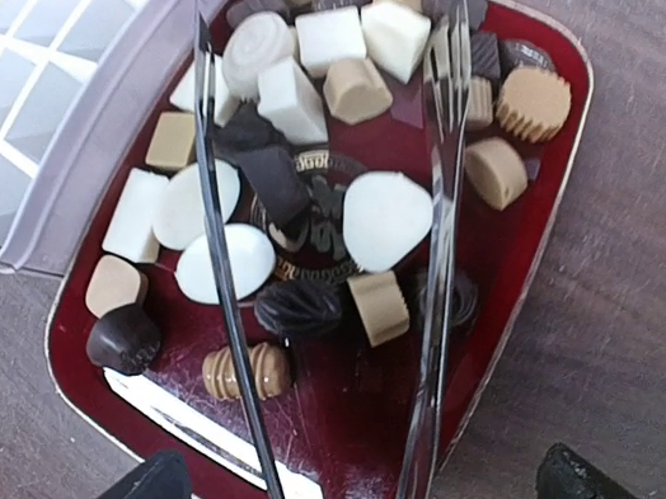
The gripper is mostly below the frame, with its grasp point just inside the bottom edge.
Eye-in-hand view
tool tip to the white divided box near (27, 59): 9.0 in
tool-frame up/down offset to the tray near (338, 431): down by 1.5 in
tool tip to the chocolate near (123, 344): 3.9 in
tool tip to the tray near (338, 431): 2.5 in
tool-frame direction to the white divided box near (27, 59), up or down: up
